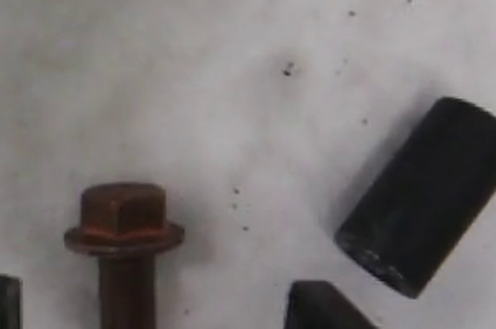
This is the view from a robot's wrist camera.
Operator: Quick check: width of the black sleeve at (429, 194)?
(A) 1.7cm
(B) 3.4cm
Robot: A
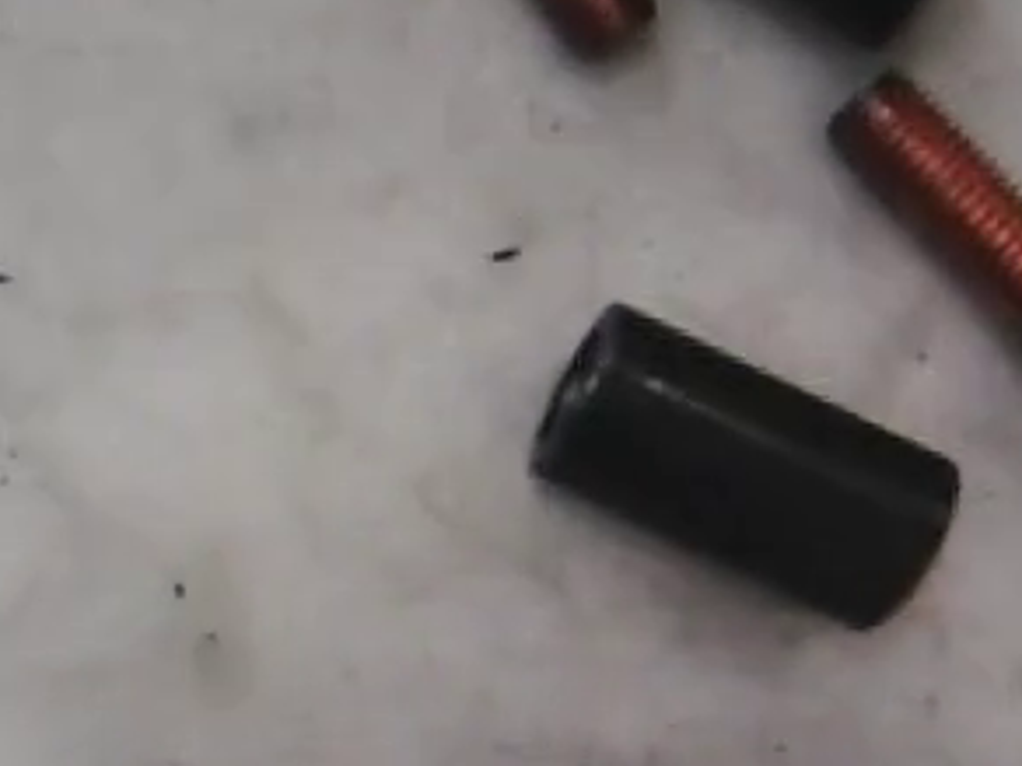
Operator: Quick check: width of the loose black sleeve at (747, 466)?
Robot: 1.7cm.
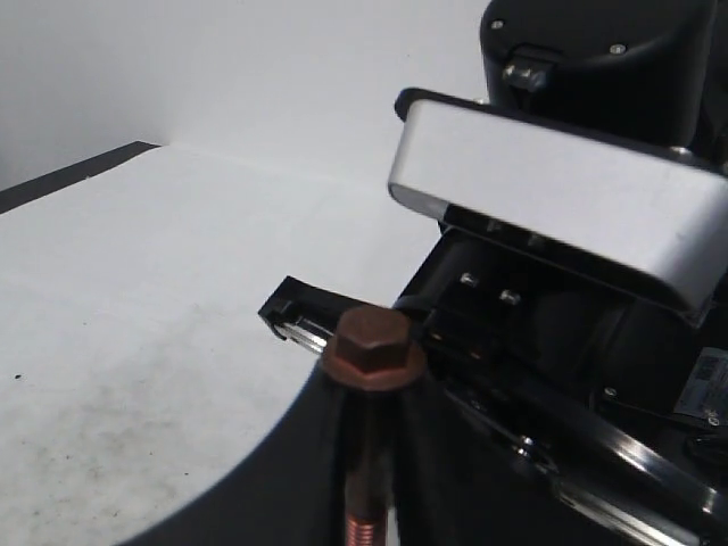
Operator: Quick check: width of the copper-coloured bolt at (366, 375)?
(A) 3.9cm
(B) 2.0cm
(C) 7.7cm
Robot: B
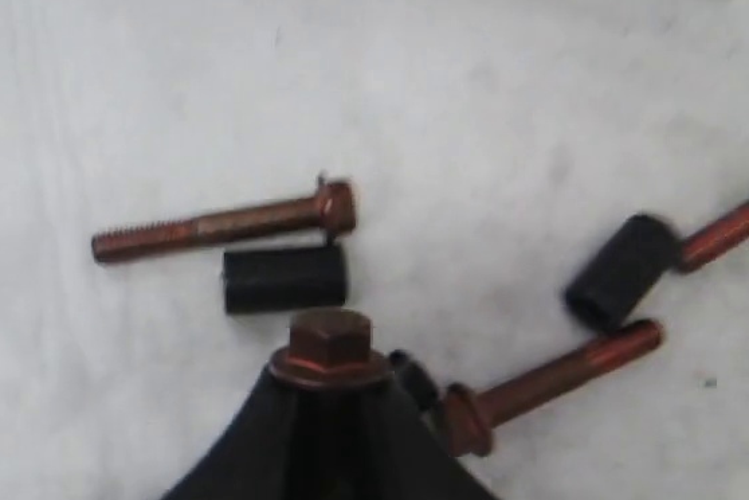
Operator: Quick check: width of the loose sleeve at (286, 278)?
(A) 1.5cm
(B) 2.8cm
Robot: A
